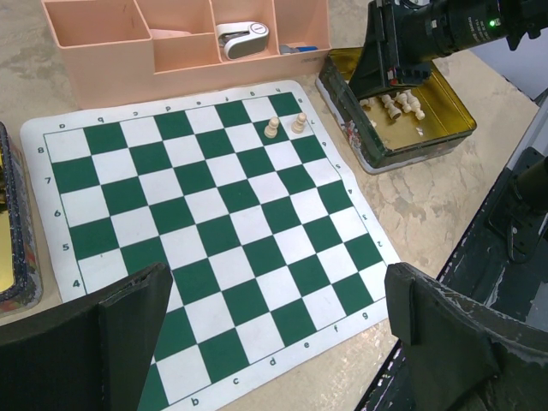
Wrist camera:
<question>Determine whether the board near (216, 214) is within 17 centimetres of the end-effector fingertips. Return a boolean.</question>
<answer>false</answer>
